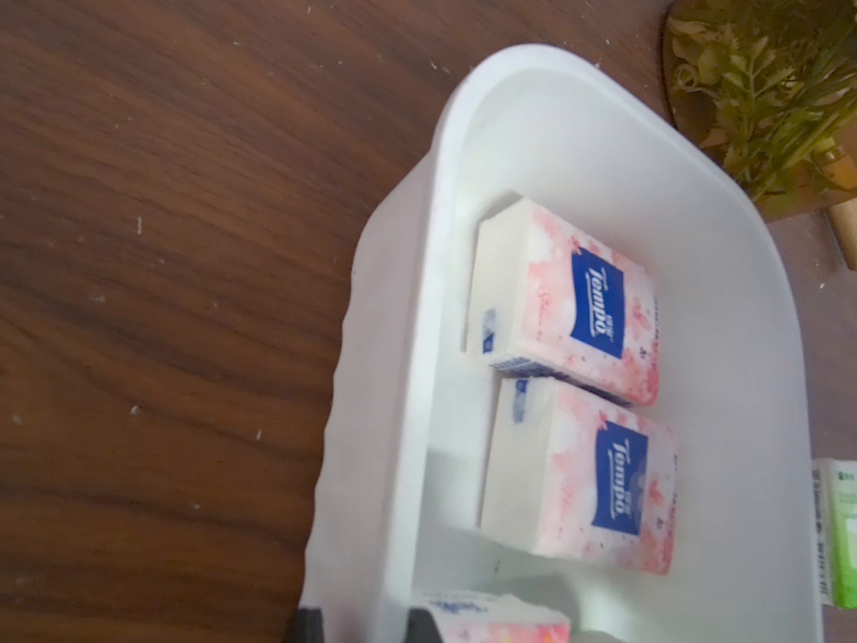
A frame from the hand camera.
To open up space between the gripper and the white oblong plastic storage box at (546, 133), which way should the gripper move sideways?
left
In the photo, which way is toward the white oblong plastic storage box at (546, 133) for the gripper, vertically speaking?
up
